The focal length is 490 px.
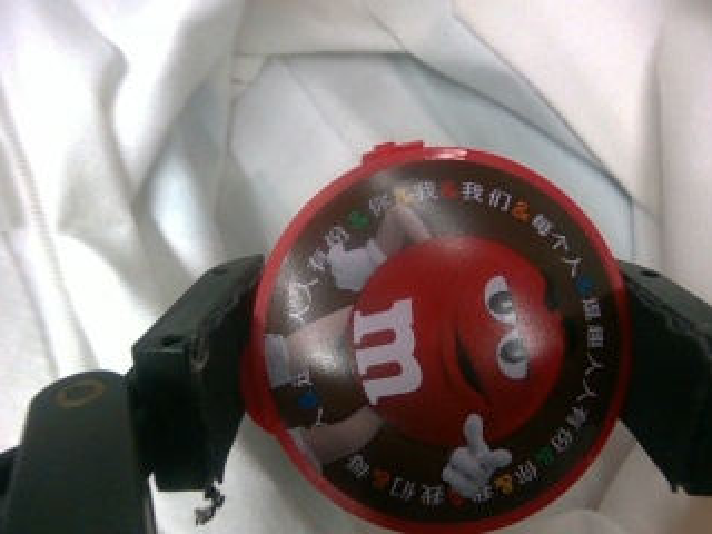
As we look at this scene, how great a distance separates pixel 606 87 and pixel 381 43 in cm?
8.1

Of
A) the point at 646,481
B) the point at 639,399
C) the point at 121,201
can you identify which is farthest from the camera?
the point at 646,481

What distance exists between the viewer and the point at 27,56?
0.407 feet

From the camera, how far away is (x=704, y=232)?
14.3cm

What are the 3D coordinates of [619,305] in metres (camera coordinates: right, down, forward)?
(0.046, 0.007, 0.083)

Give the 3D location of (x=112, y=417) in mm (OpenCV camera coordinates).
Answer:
(-30, 19, 61)

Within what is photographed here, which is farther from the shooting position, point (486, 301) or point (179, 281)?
point (179, 281)

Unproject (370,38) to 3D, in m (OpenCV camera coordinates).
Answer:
(0.005, -0.083, 0.176)

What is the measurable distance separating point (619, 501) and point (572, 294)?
11.8cm

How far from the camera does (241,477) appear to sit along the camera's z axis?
0.104 metres

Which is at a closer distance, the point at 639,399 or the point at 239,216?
the point at 639,399

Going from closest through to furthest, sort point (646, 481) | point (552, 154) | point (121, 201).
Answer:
point (121, 201), point (646, 481), point (552, 154)

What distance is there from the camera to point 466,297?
8.3cm

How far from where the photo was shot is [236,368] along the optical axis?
0.083 m

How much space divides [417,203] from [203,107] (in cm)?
11.9

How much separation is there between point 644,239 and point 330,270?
0.149 m

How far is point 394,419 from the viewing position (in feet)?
0.273

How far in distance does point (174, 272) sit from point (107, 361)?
0.030 metres

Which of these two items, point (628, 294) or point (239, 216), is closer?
point (628, 294)

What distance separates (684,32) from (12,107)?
7.52 inches

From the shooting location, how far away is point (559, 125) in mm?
175

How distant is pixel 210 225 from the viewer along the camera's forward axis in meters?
0.149

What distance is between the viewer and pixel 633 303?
8.2 cm
